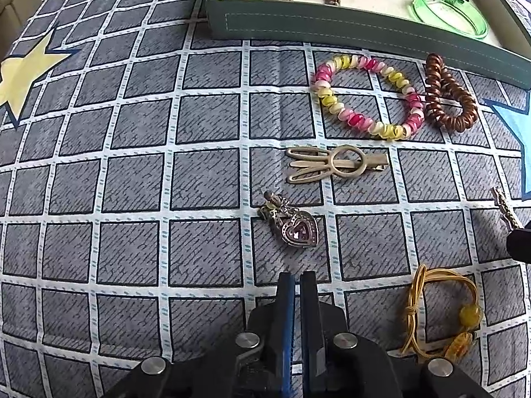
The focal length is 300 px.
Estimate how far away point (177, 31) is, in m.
0.189
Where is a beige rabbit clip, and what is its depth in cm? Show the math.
Position in the image: (314, 163)
Edge pixels: (289, 165), (388, 159)
Size in the image = sqrt((388 - 289)^2 + (165 - 159)^2) = 99 px
Real size ≈ 5.4 cm
Distance = focal length * real size / size in the image = 300 * 5.4 / 99 = 16.4 cm
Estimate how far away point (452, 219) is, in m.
0.160
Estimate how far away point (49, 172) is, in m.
0.145
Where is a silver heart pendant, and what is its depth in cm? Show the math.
Position in the image: (298, 231)
Edge pixels: (279, 229), (318, 229)
Size in the image = 318 - 279 = 39 px
Real size ≈ 1.9 cm
Distance = focal length * real size / size in the image = 300 * 1.9 / 39 = 14.6 cm
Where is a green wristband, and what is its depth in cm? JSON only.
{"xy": [436, 7], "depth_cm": 22.9}
